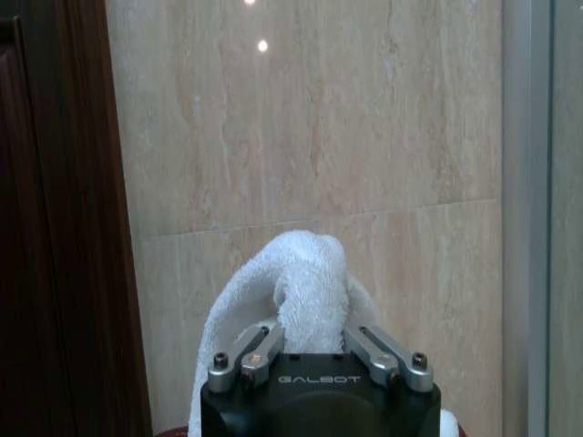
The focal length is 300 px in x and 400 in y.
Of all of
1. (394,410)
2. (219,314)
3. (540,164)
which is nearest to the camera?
(394,410)

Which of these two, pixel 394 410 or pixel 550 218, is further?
pixel 550 218

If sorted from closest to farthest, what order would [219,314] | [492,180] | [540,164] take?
1. [219,314]
2. [540,164]
3. [492,180]

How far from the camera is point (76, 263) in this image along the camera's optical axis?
19.55 inches

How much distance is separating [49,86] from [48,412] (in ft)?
1.390

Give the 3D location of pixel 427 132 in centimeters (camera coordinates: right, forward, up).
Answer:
(17.9, 39.7, 9.4)

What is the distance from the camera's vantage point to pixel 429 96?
0.393m

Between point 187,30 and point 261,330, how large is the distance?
341mm

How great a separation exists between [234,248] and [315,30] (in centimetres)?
24.0

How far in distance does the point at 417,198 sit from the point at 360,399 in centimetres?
32.5

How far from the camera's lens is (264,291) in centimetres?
20.2

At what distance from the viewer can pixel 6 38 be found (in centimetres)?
46.5

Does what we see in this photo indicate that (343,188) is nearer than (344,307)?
No

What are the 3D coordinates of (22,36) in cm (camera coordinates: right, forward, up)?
(-43.3, 46.5, 22.4)

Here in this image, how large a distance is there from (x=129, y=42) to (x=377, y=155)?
1.121 ft

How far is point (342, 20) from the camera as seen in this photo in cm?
38.2

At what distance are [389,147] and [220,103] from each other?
22.8cm

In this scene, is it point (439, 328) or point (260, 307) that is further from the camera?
point (439, 328)

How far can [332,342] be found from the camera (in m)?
0.163

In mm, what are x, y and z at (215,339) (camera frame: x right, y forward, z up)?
(-54, 199, -58)

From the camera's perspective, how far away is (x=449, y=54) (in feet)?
1.279

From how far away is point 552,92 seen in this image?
0.361m

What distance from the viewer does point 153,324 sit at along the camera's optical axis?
1.325 feet
